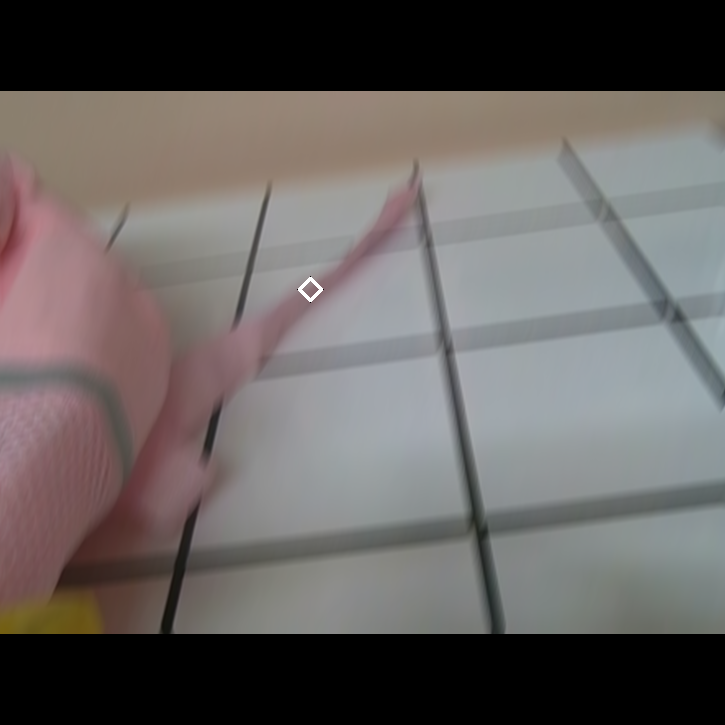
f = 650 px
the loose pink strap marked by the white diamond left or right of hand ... Left
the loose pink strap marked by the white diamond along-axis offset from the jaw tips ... 24.8 cm
